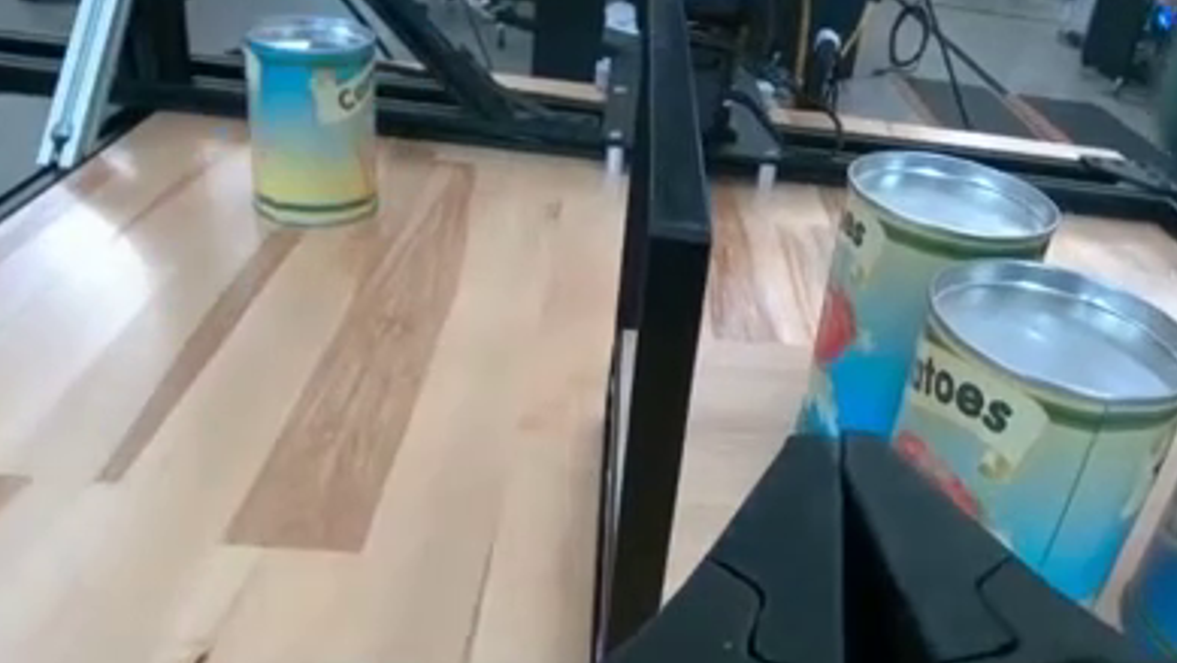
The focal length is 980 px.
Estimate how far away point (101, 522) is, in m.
0.334
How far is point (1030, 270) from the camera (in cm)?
27.0
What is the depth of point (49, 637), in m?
0.291
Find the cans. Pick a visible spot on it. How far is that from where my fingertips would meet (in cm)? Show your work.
Where the fingertips would meet: at (821, 480), depth ≈ 10.9 cm
Cans: at (1045, 416), depth ≈ 22.2 cm
Ahead = object depth − fingertip depth = 22.2 − 10.9 = 11.3 cm
Right of the fingertips ≈ 6.2 cm
Down from the fingertips ≈ 0.5 cm
Straight-line distance = √(ahead² + right² + down²) = √(11.3² + 6.2² + 0.5²) = 12.9 cm
